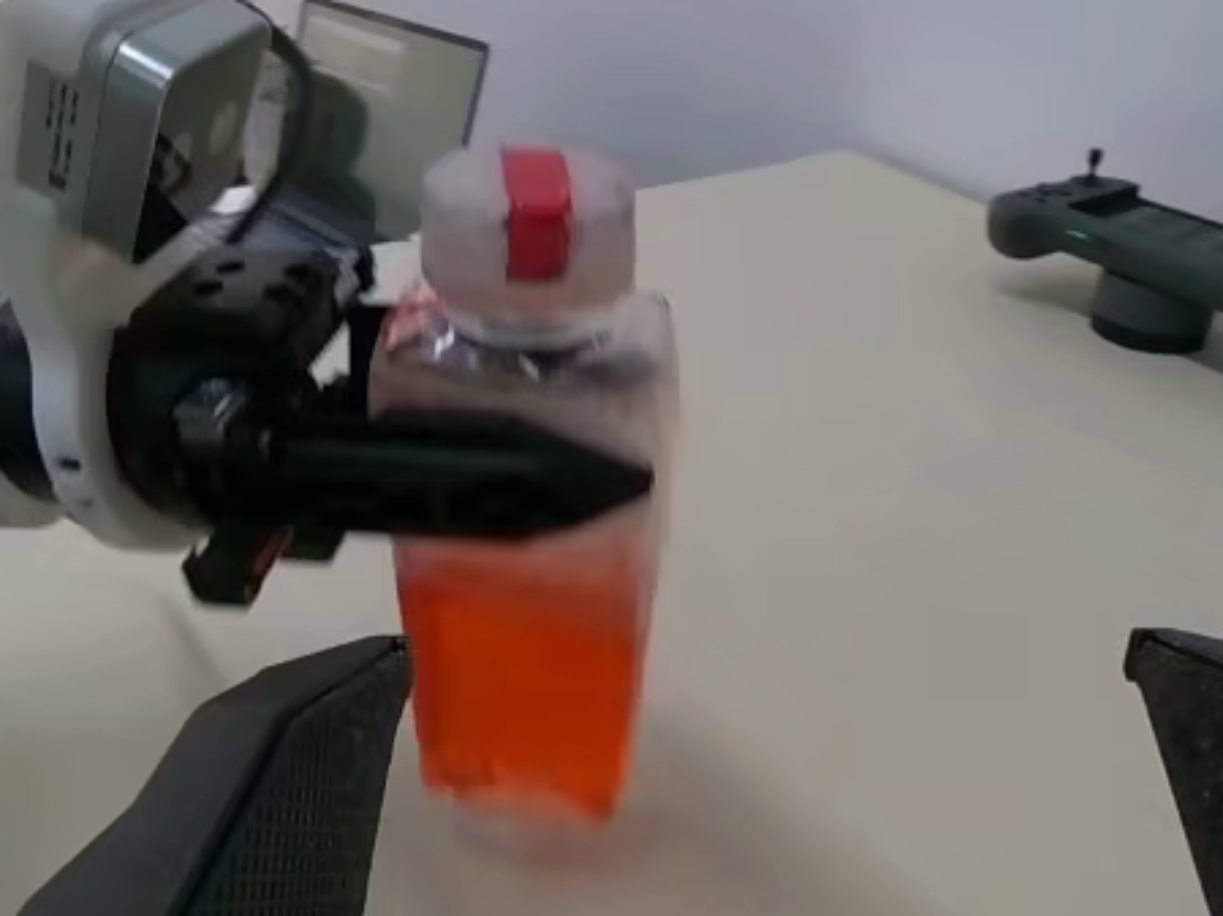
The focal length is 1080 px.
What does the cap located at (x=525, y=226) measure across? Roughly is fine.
Close to 4 cm.

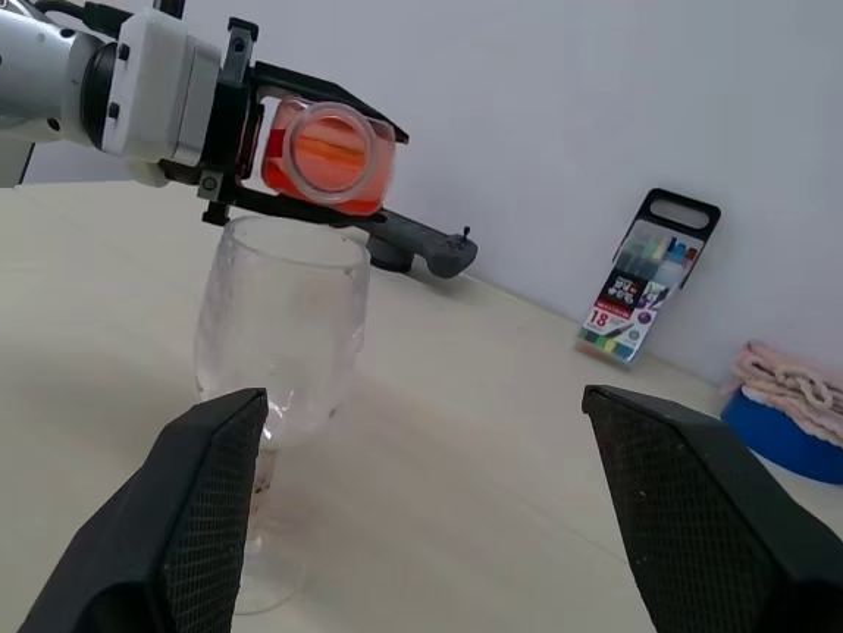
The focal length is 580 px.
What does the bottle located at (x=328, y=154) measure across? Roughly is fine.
Close to 6 cm.

